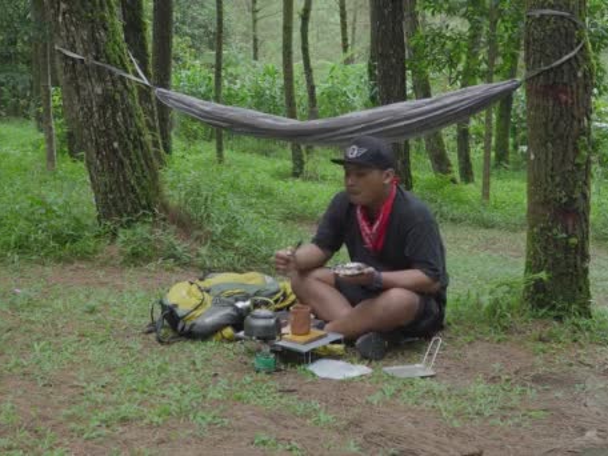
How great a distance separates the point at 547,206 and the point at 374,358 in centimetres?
116

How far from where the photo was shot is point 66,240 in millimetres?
5280

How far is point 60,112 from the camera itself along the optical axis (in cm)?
1141

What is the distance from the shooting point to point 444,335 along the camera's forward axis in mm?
3684

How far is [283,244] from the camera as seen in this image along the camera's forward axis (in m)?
5.58

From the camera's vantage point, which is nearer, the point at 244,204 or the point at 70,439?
the point at 70,439

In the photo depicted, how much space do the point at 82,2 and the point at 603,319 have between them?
3845 millimetres

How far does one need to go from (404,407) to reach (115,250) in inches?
116

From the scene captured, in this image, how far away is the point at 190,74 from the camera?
15.0 m

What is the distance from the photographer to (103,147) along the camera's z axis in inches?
204

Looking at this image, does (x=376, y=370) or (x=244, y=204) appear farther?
(x=244, y=204)

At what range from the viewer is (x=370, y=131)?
17.0ft

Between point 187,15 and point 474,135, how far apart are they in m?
8.44

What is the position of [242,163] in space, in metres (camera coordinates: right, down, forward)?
(-0.93, -0.97, 11.33)

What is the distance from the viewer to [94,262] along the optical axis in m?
5.10

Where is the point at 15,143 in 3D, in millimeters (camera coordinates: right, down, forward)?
(-4333, -1271, 11384)

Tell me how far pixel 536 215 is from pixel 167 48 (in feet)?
19.2

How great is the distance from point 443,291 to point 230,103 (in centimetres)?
1176

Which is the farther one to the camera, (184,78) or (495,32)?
(184,78)

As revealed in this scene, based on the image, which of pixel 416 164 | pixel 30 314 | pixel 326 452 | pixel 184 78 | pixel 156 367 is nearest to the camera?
pixel 326 452

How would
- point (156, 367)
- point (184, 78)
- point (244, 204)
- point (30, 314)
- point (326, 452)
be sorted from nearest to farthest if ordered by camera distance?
point (326, 452) → point (156, 367) → point (30, 314) → point (244, 204) → point (184, 78)

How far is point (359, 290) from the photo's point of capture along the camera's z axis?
11.7 ft

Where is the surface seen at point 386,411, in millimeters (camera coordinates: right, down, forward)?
(299, 668, 2737)
